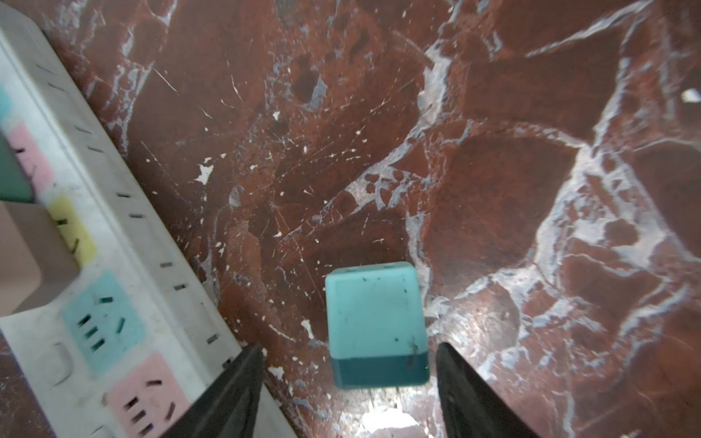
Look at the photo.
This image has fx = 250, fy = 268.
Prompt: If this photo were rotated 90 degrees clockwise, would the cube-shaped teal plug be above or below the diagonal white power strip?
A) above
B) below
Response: B

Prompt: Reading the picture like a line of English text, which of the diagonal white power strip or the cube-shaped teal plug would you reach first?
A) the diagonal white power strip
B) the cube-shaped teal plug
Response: A

